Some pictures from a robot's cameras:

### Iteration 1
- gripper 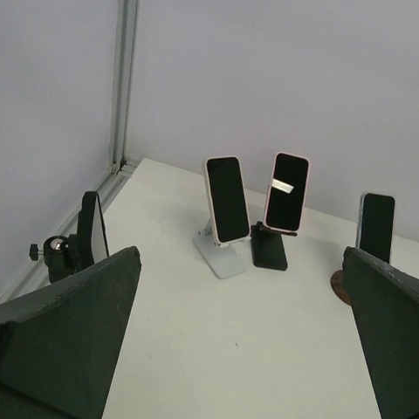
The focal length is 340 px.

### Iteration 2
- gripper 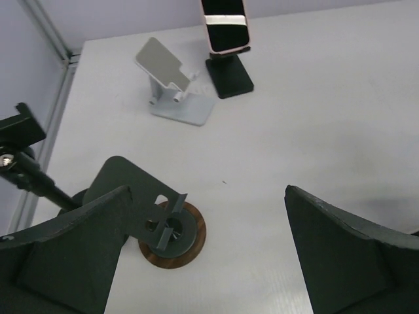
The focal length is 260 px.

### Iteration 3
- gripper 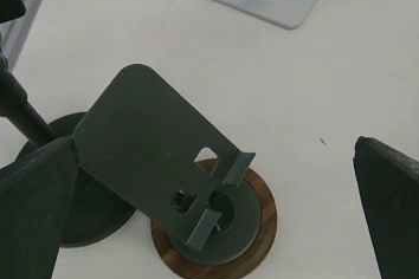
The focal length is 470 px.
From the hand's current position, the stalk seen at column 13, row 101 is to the left.
